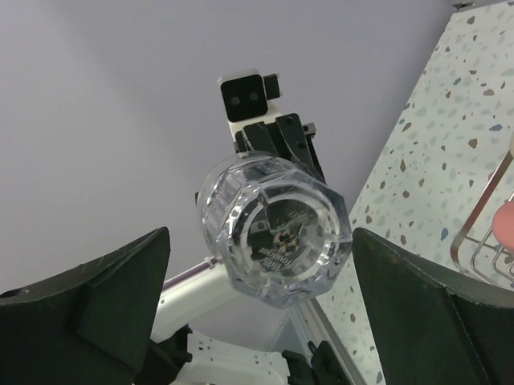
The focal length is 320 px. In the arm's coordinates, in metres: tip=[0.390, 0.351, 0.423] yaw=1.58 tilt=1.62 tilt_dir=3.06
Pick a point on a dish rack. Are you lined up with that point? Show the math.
Dish rack: pixel (490, 248)
Spot straight below the gripper: (260, 235)
Error right in the image ≈ -0.067 m (measured parallel to the ground, though from here the point appears right of the landing spot)
Error up in the image ≈ 0.173 m (measured parallel to the ground, though from here the point appears below the landing spot)
Image right, in the arm's axes = (cos(yaw), sin(yaw)) = (cos(1.58), sin(1.58)) = (-0.009, 1.000)
Image up, in the arm's axes = (-sin(yaw), cos(yaw)) = (-1.000, -0.009)
Move = error right · image right + error up · image up = -0.067 · (-0.009, 1.000) + 0.173 · (-1.000, -0.009) = (-0.172, -0.069) m
New position = tip + move = (0.390, 0.351) + (-0.172, -0.069) = (0.218, 0.282) m
Length of the move = √((-0.172)² + (-0.069)²) = 0.185 m
Lined up (within 0.02 m)? 0.185 ≥ 0.02, so no
